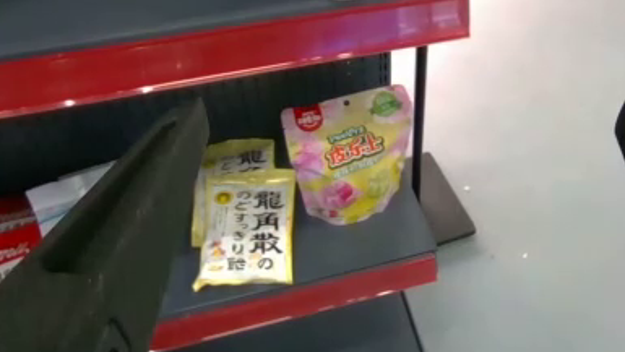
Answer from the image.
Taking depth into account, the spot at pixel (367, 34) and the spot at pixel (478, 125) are 1.30 m apart.
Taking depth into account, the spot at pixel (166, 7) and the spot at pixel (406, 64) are 1.52 m apart.
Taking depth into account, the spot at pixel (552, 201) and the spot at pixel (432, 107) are 0.48 m apart.
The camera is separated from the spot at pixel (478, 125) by 1.66 m.
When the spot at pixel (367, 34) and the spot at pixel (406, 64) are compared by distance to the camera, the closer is the spot at pixel (367, 34).
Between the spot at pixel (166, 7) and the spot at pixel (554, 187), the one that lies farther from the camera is the spot at pixel (554, 187).
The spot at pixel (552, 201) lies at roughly 1.45 m from the camera.
